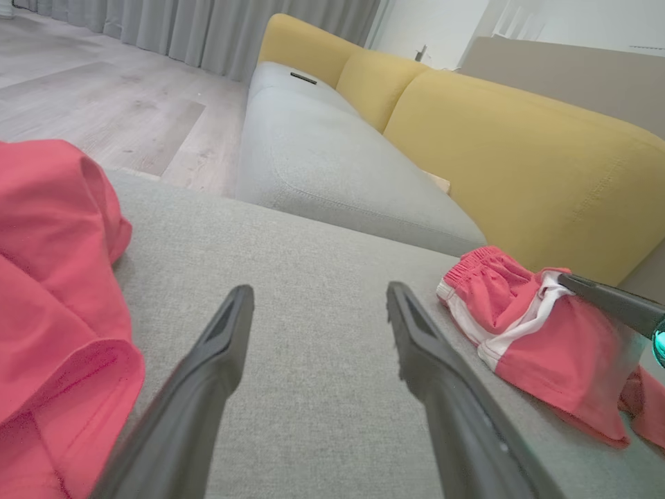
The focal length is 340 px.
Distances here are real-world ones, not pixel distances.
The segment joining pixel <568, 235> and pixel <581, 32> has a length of 51.4 in.
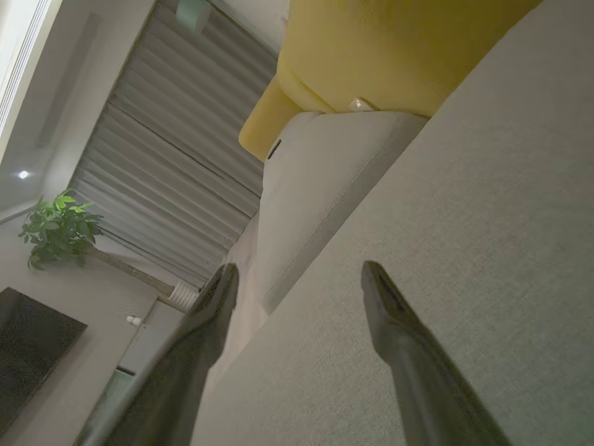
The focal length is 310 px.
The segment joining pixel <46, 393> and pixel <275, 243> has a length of 98.8 in.
